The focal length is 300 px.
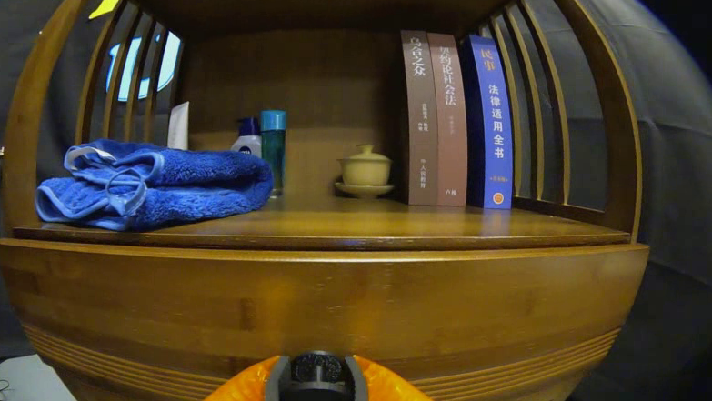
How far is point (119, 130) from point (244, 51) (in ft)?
0.927

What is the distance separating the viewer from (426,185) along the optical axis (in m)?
0.344

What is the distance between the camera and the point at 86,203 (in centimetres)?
13.6

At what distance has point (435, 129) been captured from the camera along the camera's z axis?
0.339m

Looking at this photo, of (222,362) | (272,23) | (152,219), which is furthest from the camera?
(272,23)

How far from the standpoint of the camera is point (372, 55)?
479mm

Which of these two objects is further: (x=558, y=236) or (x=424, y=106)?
(x=424, y=106)

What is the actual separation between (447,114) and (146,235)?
0.336 metres

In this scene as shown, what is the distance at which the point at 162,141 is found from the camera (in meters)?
0.386

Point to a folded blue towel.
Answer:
(155, 184)

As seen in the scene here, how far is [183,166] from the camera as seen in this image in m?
0.181

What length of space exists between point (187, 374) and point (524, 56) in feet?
1.663

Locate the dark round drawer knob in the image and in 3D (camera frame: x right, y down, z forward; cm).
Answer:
[315,388], at (-1.4, 8.3, 9.3)

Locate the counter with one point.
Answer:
(368, 229)

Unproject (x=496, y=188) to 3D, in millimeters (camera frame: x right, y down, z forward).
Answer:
(171, -21, 335)

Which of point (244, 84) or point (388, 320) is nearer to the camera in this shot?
point (388, 320)

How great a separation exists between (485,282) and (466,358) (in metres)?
0.052

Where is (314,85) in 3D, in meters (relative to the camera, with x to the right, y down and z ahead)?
(-0.065, -0.228, 0.470)

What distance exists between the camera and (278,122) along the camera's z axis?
1.259ft

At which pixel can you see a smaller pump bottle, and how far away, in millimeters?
(247,141), 414 millimeters

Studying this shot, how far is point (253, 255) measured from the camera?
13.0cm

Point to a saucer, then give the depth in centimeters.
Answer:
(364,191), 40.2 centimeters
